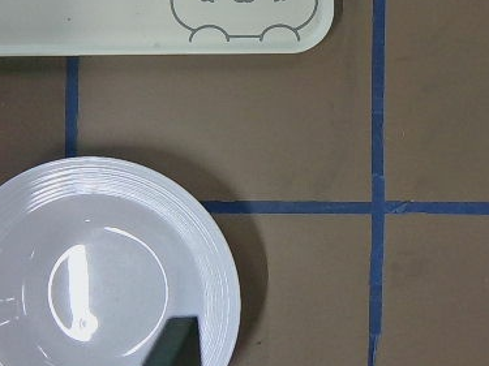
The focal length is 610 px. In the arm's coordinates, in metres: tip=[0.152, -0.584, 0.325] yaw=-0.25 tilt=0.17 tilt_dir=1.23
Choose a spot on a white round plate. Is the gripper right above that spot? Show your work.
White round plate: at (77, 258)
Going straight down, the gripper lands at: (347, 202)
Gap right in the image ≈ -0.215 m
Gap up in the image ≈ -0.040 m
Image right, in the arm's axes = (cos(yaw), sin(yaw)) = (cos(-0.25), sin(-0.25)) = (0.969, -0.247)
Image up, in the arm's axes = (-sin(yaw), cos(yaw)) = (0.247, 0.969)
Move = gap right × image right + gap up × image up = -0.215 × (0.969, -0.247) + (-0.040) × (0.247, 0.969) = (-0.218, 0.014) m
New position = tip + move = (0.152, -0.584) + (-0.218, 0.014) = (-0.066, -0.570) m
Distance to move = √((-0.218)² + 0.014²) = 0.218 m
Lined up (within 0.02 m)? 0.218 ≥ 0.02, so no
